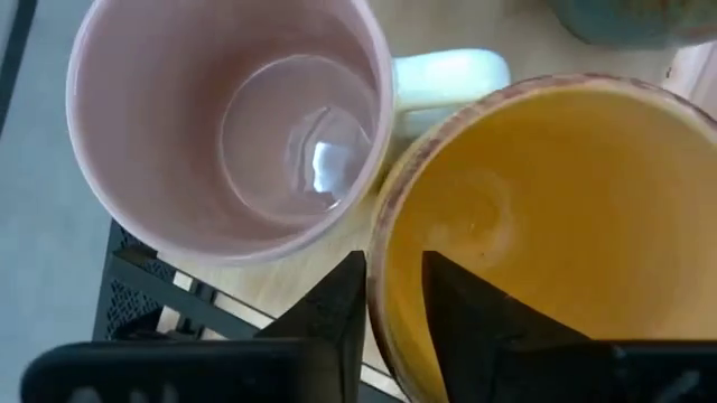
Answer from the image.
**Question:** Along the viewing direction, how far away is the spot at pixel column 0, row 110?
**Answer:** ~1230 mm.

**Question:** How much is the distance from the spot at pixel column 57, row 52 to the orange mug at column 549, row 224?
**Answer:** ~1626 mm.

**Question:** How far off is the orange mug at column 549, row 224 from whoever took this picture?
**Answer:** ~145 mm.

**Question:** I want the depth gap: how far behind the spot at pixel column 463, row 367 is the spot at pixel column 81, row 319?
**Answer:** ~1070 mm.

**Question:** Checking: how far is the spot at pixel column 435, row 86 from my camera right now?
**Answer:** ~110 mm.

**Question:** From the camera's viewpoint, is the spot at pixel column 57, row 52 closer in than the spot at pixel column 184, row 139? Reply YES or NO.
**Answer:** NO.

